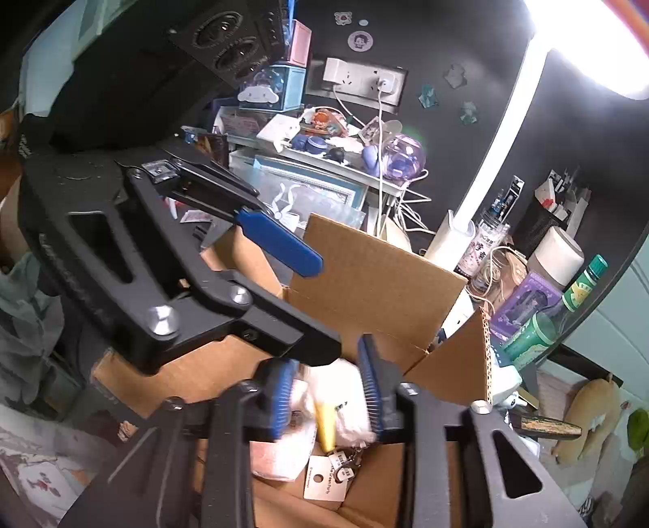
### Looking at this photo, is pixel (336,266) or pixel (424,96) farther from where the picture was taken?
pixel (424,96)

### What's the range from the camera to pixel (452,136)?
371 mm

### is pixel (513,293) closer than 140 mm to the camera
nope

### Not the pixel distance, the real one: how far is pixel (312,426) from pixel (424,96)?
537 mm

